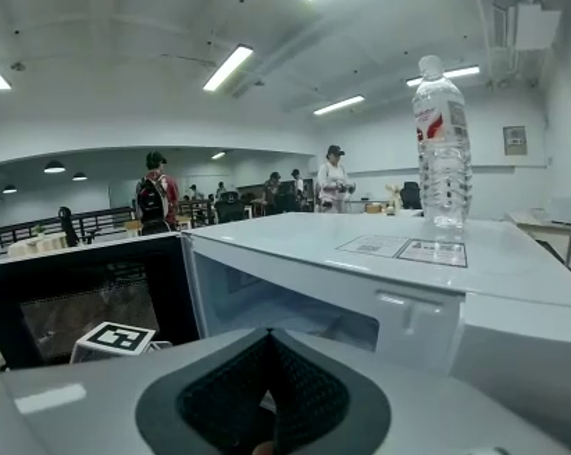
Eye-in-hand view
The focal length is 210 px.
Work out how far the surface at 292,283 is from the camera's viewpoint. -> The surface at 292,283 has a depth from the camera of 0.17 meters.
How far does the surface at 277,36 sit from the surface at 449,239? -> The distance separating the surface at 449,239 and the surface at 277,36 is roughly 4.18 meters.
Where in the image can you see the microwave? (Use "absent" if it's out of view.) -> 425,298
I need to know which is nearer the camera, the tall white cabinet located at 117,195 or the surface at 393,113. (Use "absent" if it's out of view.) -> absent
